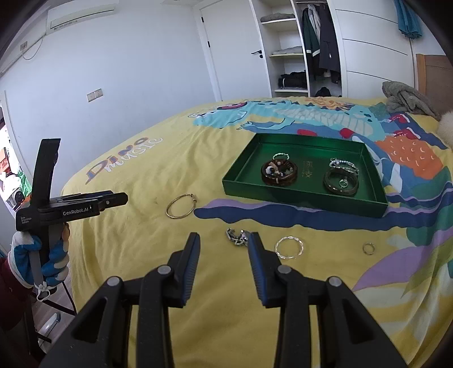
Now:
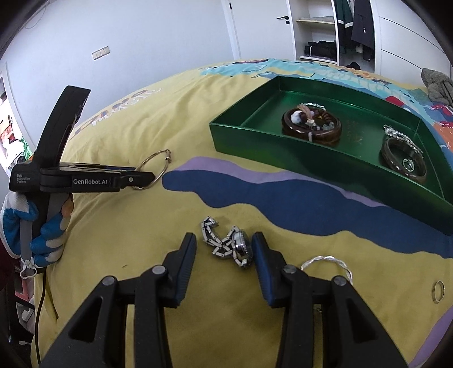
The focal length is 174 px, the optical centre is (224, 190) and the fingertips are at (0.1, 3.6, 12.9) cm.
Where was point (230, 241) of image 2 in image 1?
[241, 237]
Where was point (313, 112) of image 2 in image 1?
[279, 162]
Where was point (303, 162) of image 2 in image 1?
[273, 196]
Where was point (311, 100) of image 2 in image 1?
[280, 149]
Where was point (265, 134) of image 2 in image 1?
[253, 185]
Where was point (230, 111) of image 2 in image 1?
[230, 169]
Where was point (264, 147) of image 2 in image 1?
[252, 190]
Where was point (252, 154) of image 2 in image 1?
[246, 194]
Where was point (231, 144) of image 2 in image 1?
[234, 190]
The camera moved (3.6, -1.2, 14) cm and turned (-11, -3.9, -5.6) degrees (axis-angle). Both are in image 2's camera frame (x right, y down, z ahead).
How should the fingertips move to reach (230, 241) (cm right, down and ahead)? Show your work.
In image 1: (241, 237)
Lens distortion: small
Corrected for the turn = (241, 237) rotated by (11, 3.9, 5.6) degrees = (249, 205)
Shift in y = 205 - 241 = -36 px
Pixels from centre = 205 - 190 = 15 px
Depth = (focal length * move down - pixels from centre * move ahead) / shift = (174 * (-1.2) - 15 * 14) / (-36) = (-208.8 - 210) / (-36) = -418.8 / (-36) = 11.6 cm
Right of the camera = (x - centre x) * depth / focal length = (230 - 224) * 11.6 / 174 = 0.4 cm
Down from the camera = (y - centre y) * depth / focal length = (241 - 190) * 11.6 / 174 = 3.4 cm
Offset = (right, down, depth) - fingertips = (0.4, 3.4, 11.6) - (0.1, 3.6, 12.9) = (0.3, -0.2, -1.3) cm
Between the fingers? yes
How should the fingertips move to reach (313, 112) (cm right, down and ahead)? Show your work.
In image 1: (279, 162)
Lens distortion: too large to triangulate
Estimated depth ~ 18.7 cm
Right of the camera ~ 11.5 cm
Down from the camera ~ -10.1 cm
Offset = (right, down, depth) - fingertips = (11.5, -10.1, 18.7) - (0.1, 3.6, 12.9) = (11.4, -13.7, 5.8) cm
Between the fingers? no
